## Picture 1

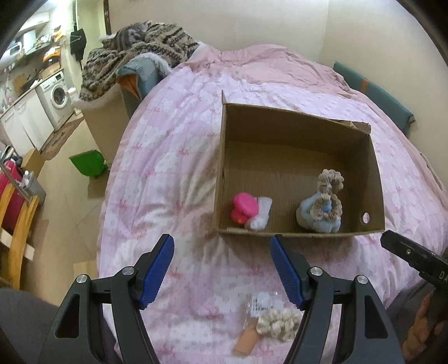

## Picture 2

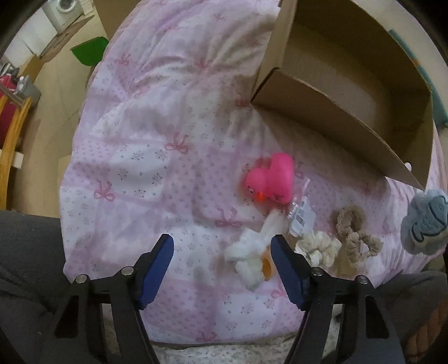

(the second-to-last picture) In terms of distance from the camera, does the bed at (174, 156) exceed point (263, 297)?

Yep

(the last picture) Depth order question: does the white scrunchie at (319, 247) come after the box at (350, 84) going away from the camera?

Nope

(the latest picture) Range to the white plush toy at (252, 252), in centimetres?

Roughly 12.9 centimeters

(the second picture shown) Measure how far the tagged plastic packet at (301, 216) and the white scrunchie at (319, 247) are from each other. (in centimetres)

Roughly 4.1 centimeters

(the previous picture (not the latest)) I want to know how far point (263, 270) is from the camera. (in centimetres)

Roughly 24.1 centimeters

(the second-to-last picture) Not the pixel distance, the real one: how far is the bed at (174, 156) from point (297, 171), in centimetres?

Roughly 25.9 centimeters

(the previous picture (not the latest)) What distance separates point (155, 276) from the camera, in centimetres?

Roughly 8.0 centimeters

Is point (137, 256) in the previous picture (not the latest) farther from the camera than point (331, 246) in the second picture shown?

Yep

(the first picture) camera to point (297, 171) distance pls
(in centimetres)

Roughly 31.5 centimeters

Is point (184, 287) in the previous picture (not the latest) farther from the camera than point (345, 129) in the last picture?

Yep

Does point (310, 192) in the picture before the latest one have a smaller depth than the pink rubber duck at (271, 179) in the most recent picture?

Nope

